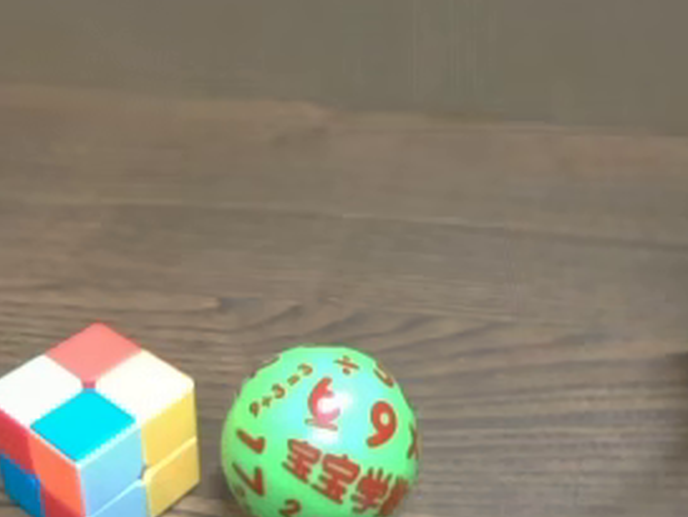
Q: Splitting the photo down the middle, which half would be safe to throw away if the multicoloured cube @ (94, 407) is needed, left or right?
A. right
B. left
A: A
Q: If the image is split into two equal columns numbered 0 and 1 from the left, which holds the multicoloured cube @ (94, 407), column 0 or column 1?
A. column 0
B. column 1
A: A
